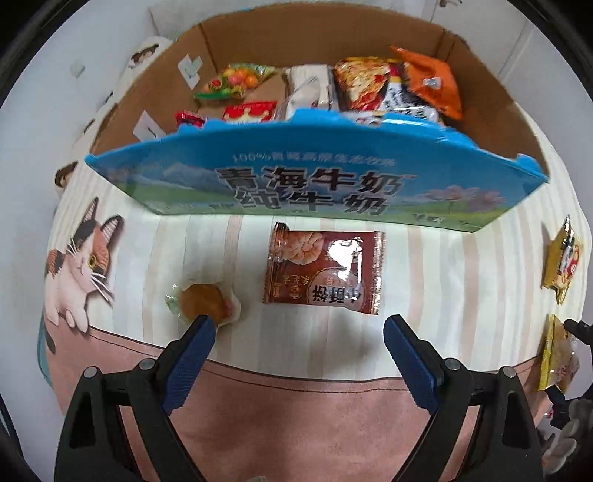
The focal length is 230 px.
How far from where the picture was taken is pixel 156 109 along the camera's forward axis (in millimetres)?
169

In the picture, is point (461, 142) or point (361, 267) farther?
point (361, 267)

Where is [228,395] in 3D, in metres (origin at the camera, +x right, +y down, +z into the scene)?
(-0.059, 0.123, 0.157)

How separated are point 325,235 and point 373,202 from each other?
49 millimetres

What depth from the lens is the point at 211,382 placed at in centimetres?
16.0

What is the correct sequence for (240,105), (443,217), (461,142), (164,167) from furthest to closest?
1. (240,105)
2. (443,217)
3. (164,167)
4. (461,142)

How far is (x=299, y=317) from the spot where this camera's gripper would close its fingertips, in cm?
4.3

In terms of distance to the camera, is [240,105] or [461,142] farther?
[240,105]

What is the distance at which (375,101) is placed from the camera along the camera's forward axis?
17.7 cm

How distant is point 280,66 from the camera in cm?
24.8

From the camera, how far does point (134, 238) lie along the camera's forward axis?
18.6cm

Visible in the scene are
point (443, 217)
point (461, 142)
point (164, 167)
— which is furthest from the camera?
point (443, 217)

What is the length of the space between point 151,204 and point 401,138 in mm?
201

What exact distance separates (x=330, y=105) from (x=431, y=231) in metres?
0.159

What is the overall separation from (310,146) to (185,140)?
2.40 inches

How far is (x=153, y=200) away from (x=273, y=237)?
0.113m

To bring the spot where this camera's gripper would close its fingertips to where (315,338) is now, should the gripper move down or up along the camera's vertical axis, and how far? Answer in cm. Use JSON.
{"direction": "down", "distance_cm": 3.3}

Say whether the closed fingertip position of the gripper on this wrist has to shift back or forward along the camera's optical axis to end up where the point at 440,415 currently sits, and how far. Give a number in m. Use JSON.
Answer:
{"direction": "back", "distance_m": 0.087}

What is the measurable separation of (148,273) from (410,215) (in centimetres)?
23.8

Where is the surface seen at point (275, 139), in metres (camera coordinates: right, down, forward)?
(-0.010, -0.050, 0.094)

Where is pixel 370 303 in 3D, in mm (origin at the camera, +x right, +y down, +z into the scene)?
(56, 42, 167)

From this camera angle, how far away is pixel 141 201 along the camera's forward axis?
6.58 inches

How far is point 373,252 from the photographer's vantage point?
0.179 metres

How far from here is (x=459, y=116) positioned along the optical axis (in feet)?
0.549

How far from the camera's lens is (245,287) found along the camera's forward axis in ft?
0.582

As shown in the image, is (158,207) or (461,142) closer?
(461,142)

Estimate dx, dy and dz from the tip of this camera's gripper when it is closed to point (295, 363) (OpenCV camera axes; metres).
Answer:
(-0.001, 0.053, 0.029)
